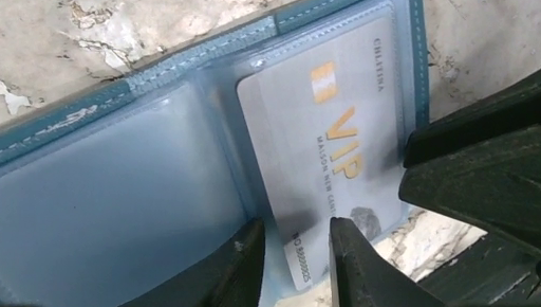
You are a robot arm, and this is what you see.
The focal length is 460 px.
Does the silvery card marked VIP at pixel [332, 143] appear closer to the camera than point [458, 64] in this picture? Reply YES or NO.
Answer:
YES
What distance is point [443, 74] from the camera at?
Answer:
approx. 18.0 cm
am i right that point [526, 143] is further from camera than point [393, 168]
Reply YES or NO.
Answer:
NO
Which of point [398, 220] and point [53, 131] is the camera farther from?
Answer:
point [398, 220]
